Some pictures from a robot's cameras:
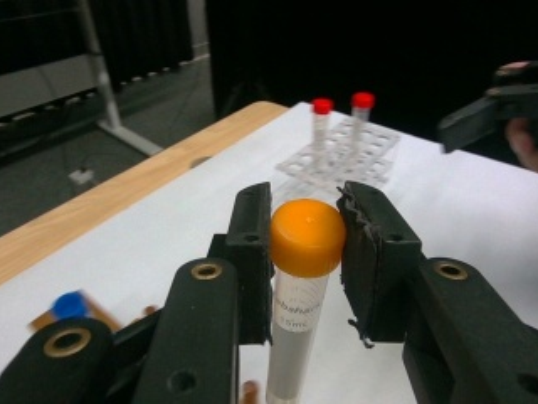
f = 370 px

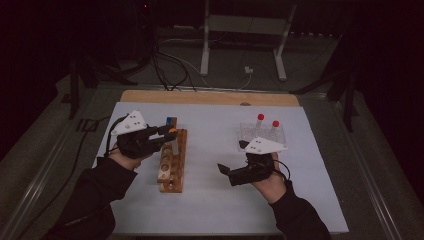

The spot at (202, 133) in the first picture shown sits 64 centimetres from the camera.
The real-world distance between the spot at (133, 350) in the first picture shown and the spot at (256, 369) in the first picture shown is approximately 26 centimetres.
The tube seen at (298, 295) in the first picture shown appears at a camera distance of 10 centimetres.
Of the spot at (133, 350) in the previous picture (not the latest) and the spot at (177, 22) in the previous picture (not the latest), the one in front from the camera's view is the spot at (133, 350) in the previous picture (not the latest).
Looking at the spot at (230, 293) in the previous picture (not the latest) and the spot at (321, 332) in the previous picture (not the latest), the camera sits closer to the spot at (230, 293) in the previous picture (not the latest).
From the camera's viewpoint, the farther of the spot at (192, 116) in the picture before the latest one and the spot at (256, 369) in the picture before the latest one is the spot at (192, 116) in the picture before the latest one.
